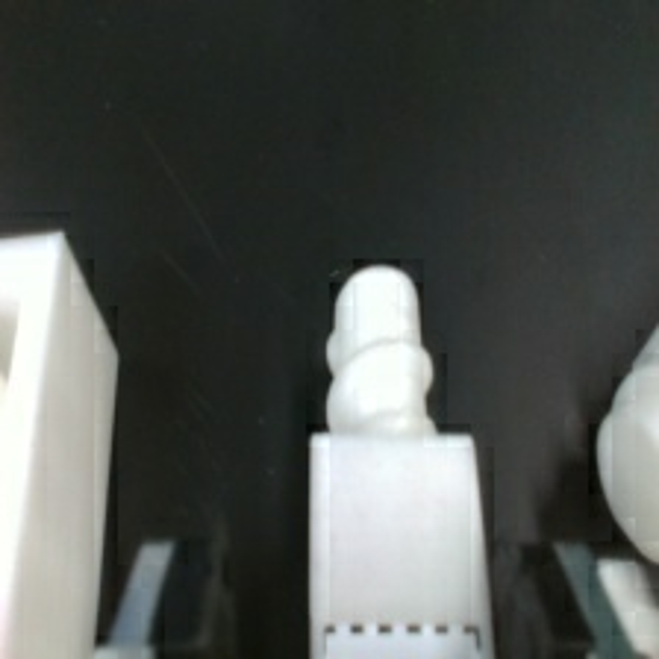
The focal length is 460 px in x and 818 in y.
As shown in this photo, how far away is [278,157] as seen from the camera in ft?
0.48

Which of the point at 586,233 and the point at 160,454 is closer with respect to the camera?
the point at 160,454

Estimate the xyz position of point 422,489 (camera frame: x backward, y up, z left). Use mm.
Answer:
(-84, -17, -16)

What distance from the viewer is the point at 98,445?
0.11m

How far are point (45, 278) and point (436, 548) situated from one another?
3.20 inches

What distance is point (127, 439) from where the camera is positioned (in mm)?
117

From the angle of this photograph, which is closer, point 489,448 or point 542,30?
point 489,448

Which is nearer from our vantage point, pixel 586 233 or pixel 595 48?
pixel 586 233

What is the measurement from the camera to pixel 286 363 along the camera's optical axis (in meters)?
0.12

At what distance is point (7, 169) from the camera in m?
0.14

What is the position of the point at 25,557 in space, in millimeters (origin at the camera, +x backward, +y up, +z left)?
(-79, -22, 53)

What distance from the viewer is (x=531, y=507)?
115mm

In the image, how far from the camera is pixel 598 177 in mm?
146

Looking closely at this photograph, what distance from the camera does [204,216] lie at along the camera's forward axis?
0.453ft

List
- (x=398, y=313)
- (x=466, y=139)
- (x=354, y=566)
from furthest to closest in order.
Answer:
(x=466, y=139)
(x=398, y=313)
(x=354, y=566)

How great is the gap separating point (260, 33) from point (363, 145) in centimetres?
4.5

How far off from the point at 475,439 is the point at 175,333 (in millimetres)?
81

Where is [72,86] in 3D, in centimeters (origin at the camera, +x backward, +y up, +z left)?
(-15.2, 4.4, 8.5)

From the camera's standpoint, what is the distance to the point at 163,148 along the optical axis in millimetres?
145

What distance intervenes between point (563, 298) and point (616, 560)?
0.04 metres

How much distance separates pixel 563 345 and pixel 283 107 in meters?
0.09

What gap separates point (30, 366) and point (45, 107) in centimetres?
8.3

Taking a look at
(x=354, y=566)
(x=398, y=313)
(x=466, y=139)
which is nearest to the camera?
(x=354, y=566)
